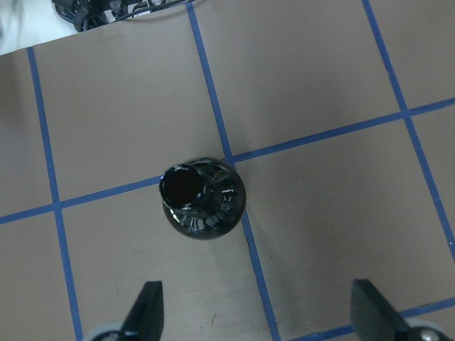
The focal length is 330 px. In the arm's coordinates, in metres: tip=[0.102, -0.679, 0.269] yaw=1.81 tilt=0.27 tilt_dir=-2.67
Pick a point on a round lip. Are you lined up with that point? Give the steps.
Round lip: pixel (179, 167)
Where the gripper would land: (252, 247)
Error right in the image ≈ -0.041 m
Error up in the image ≈ 0.064 m
Image right, in the arm's axes = (cos(yaw), sin(yaw)) = (cos(1.81), sin(1.81)) = (-0.237, 0.972)
Image up, in the arm's axes = (-sin(yaw), cos(yaw)) = (-0.972, -0.237)
Move = error right · image right + error up · image up = -0.041 · (-0.237, 0.972) + 0.064 · (-0.972, -0.237) = (-0.052, -0.055) m
Goal = tip + move = (0.102, -0.679) + (-0.052, -0.055) = (0.050, -0.734) m
Distance to move = √((-0.052)² + (-0.055)²) = 0.076 m
Lined up (within 0.02 m)? 0.076 ≥ 0.02, so no
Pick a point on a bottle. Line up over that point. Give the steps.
Bottle: pixel (202, 190)
Where the gripper would land: (252, 247)
Error right in the image ≈ -0.027 m
Error up in the image ≈ 0.050 m
Image right, in the arm's axes = (cos(yaw), sin(yaw)) = (cos(1.81), sin(1.81)) = (-0.237, 0.972)
Image up, in the arm's axes = (-sin(yaw), cos(yaw)) = (-0.972, -0.237)
Move = error right · image right + error up · image up = -0.027 · (-0.237, 0.972) + 0.050 · (-0.972, -0.237) = (-0.042, -0.038) m
Goal = tip + move = (0.102, -0.679) + (-0.042, -0.038) = (0.060, -0.717) m
Distance to move = √((-0.042)² + (-0.038)²) = 0.057 m
Lined up before the move (within 0.02 m)? 0.057 ≥ 0.02, so no
